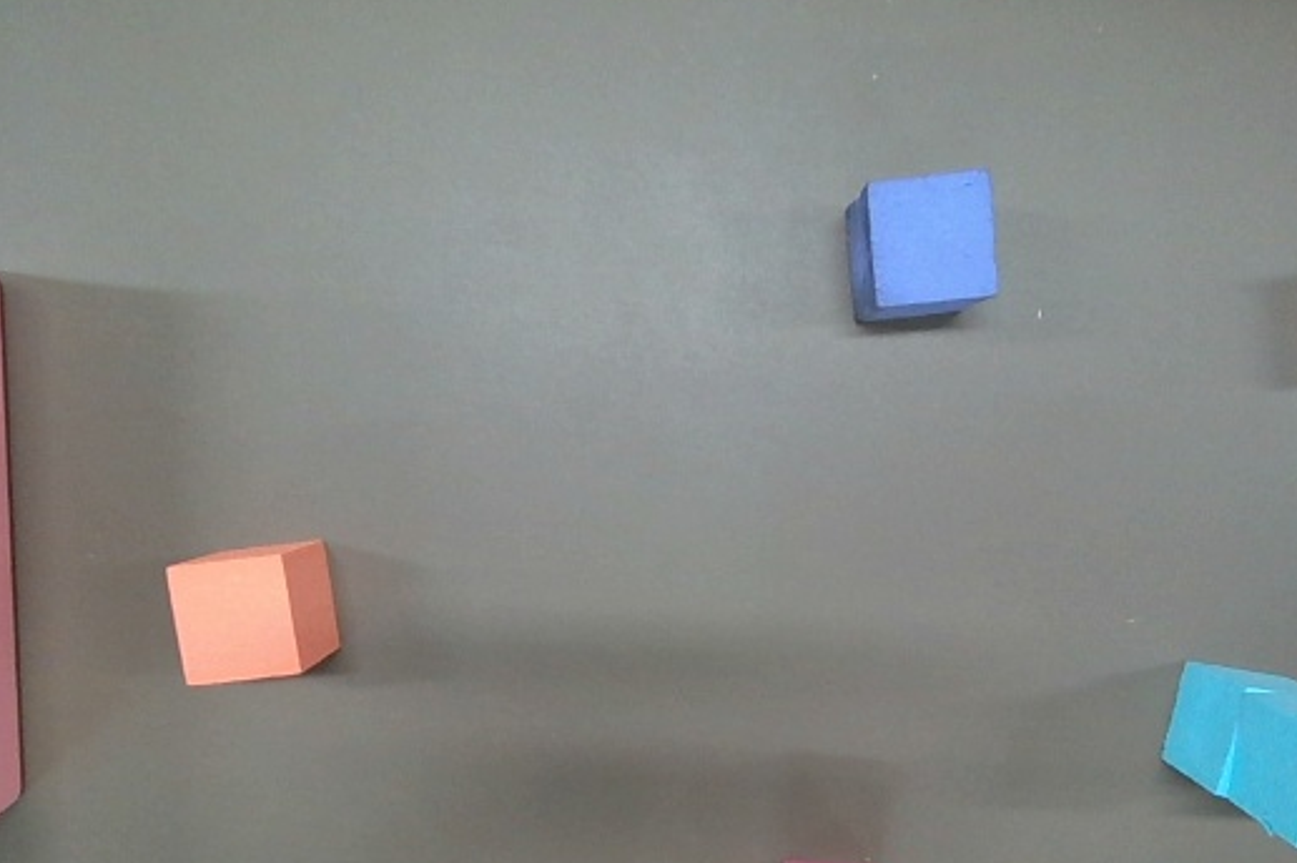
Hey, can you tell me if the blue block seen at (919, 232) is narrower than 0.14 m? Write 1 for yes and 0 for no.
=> 1
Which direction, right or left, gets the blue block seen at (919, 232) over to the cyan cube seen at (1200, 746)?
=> Right
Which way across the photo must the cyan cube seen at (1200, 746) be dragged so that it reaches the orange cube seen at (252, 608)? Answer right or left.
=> Left
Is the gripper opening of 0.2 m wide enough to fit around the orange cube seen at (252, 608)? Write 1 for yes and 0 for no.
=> 1
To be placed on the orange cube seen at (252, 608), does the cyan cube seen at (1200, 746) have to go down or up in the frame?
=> Up
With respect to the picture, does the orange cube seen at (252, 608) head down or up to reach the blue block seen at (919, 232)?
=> Up
